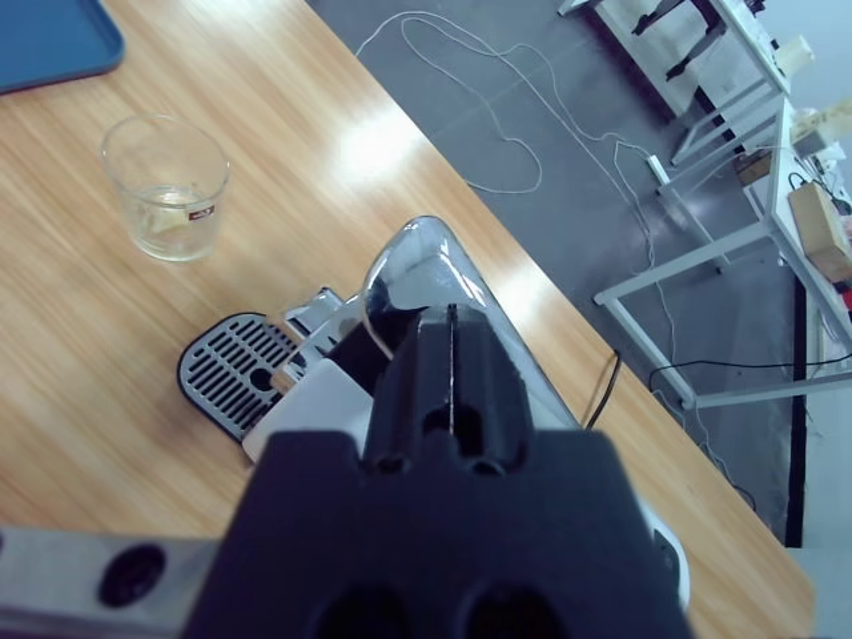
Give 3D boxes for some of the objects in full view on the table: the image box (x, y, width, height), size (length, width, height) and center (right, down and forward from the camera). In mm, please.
- clear glass cup: [100, 114, 129, 147], [85, 69, 83], [-188, -94, 300] mm

